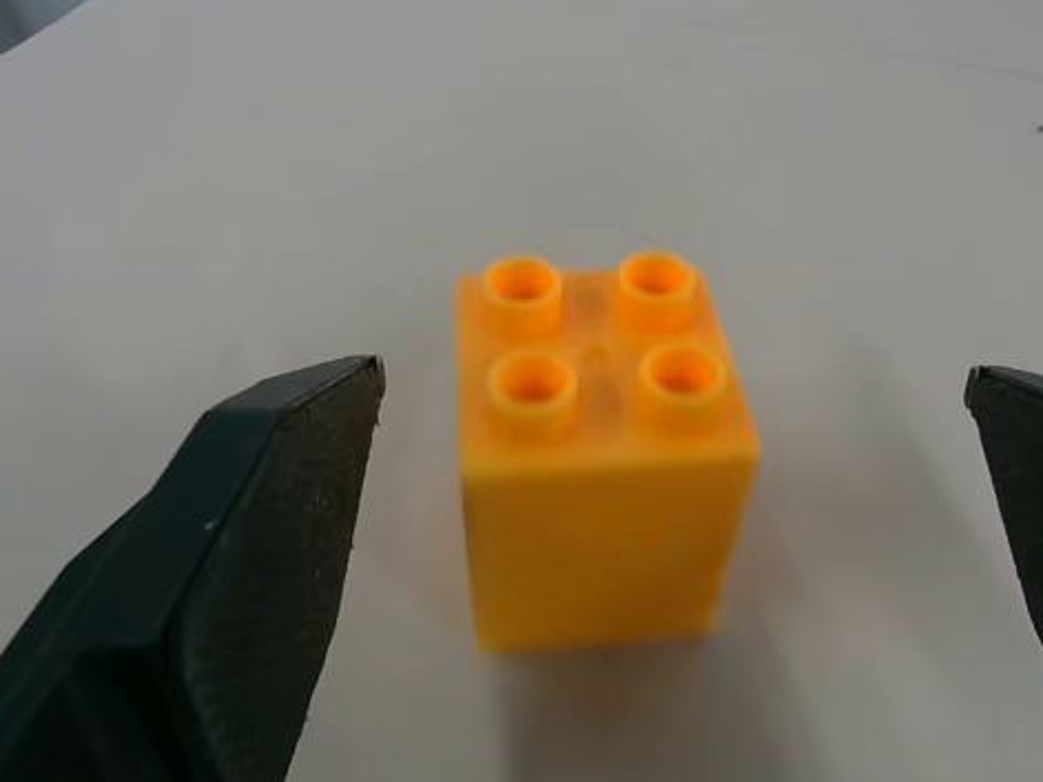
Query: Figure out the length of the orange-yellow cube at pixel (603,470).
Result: Maybe 49 mm.
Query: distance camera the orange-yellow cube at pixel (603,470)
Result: Looks like 94 mm.
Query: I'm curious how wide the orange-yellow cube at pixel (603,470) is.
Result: Probably around 32 mm.
